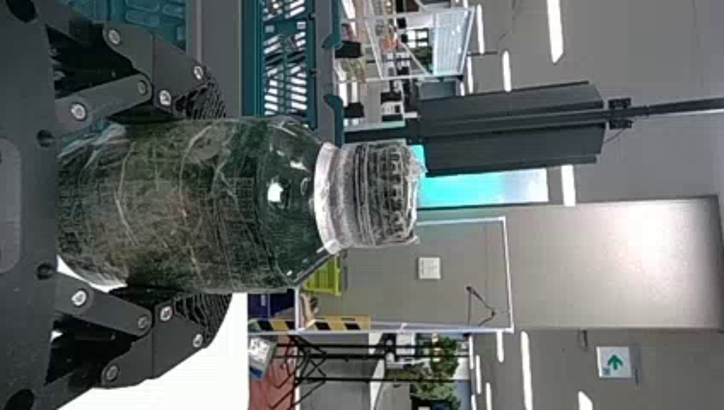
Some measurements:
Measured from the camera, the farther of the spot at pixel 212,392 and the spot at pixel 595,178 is the spot at pixel 595,178.
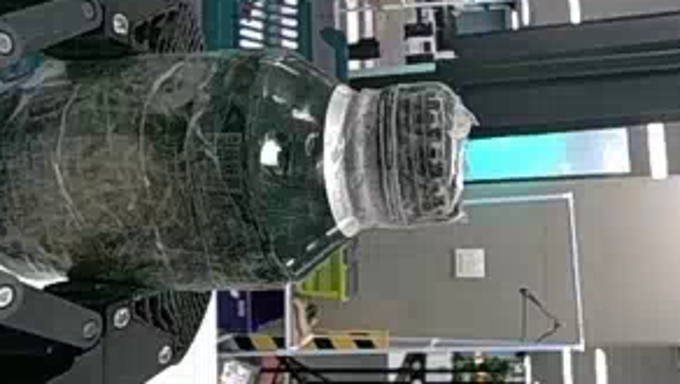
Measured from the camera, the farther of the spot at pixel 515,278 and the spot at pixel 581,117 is the spot at pixel 515,278.
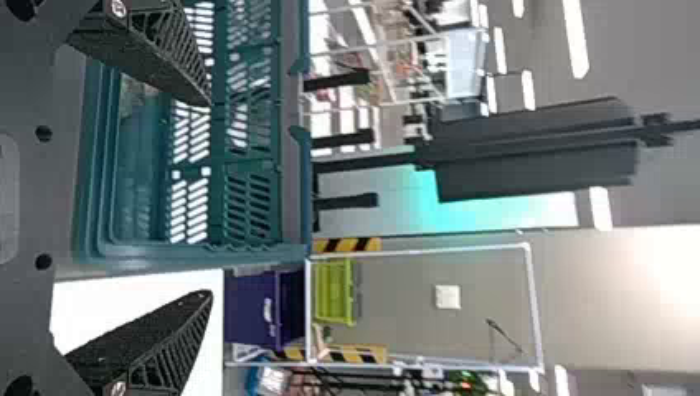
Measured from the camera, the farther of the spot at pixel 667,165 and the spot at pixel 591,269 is the spot at pixel 667,165.
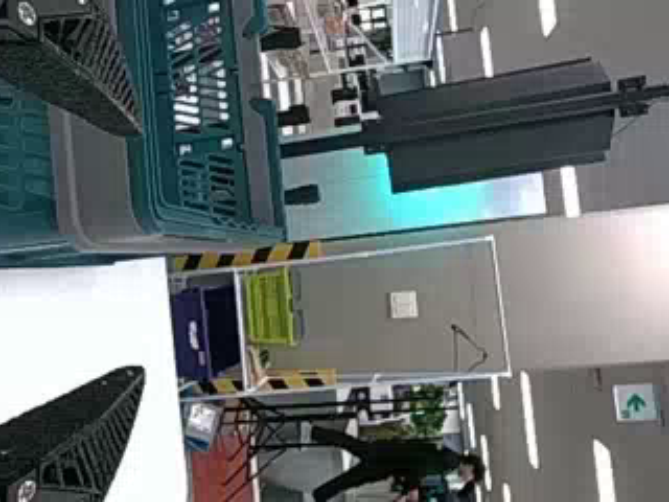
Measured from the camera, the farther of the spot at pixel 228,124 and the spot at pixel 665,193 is the spot at pixel 665,193.
